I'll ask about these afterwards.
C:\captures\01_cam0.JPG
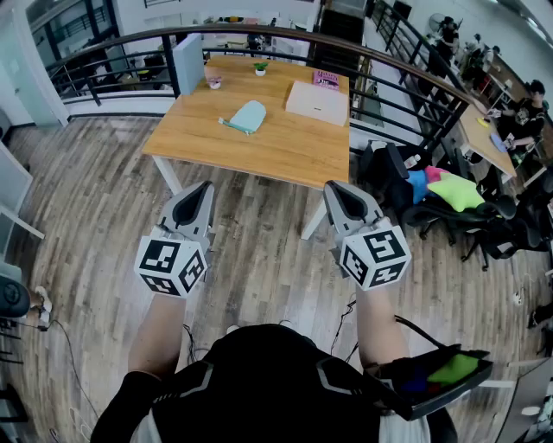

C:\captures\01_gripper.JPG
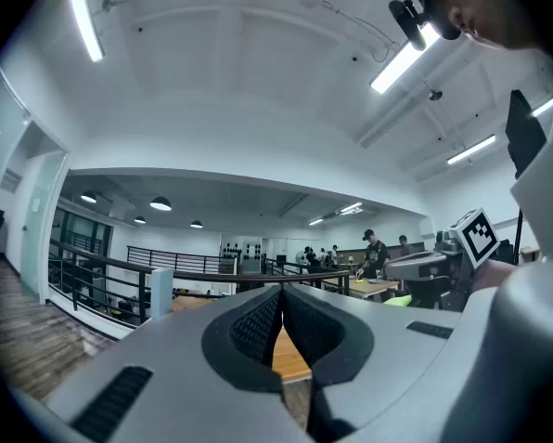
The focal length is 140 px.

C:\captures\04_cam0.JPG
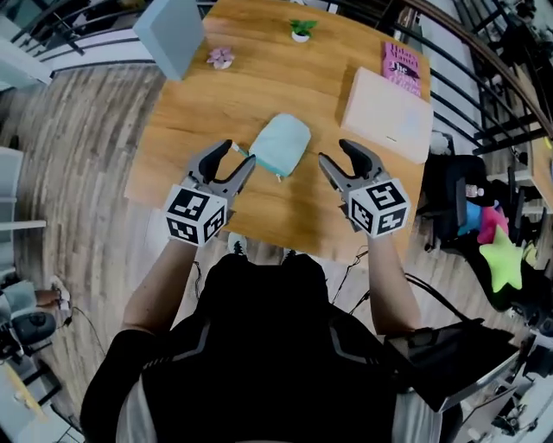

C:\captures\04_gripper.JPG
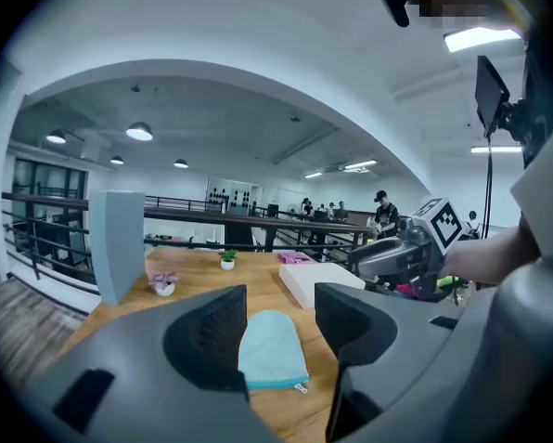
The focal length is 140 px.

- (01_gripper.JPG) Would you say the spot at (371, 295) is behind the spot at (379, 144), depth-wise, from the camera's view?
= no
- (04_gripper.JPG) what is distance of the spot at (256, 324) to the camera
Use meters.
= 0.30
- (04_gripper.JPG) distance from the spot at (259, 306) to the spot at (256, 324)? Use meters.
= 0.14
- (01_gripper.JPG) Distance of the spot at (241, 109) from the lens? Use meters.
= 1.86
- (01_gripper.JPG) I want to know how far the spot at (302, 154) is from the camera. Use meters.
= 1.98
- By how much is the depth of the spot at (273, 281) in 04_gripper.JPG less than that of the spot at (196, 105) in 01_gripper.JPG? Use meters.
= 1.07
